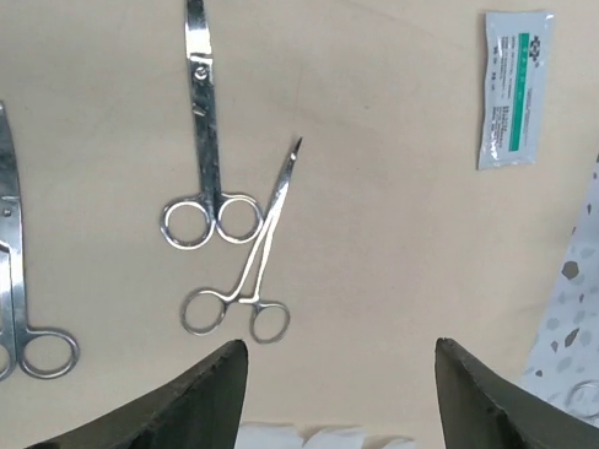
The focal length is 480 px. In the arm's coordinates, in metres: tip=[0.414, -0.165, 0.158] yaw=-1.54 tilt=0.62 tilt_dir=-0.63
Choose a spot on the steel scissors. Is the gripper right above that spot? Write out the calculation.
Steel scissors: pixel (15, 334)
Spot straight below the gripper: (249, 227)
Offset right in the picture ≈ -0.119 m
Offset up in the picture ≈ -0.040 m
Picture right, in the arm's axes = (cos(yaw), sin(yaw)) = (cos(-1.54), sin(-1.54)) = (0.031, -1.000)
Picture up, in the arm's axes = (-sin(yaw), cos(yaw)) = (1.000, 0.031)
Move = offset right × picture right + offset up × picture up = -0.119 × (0.031, -1.000) + (-0.040) × (1.000, 0.031) = (-0.044, 0.118) m
New position = tip + move = (0.414, -0.165) + (-0.044, 0.118) = (0.370, -0.047) m
Distance to move = √((-0.044)² + 0.118²) = 0.126 m
Lined up (within 0.02 m)? 0.126 ≥ 0.02, so no
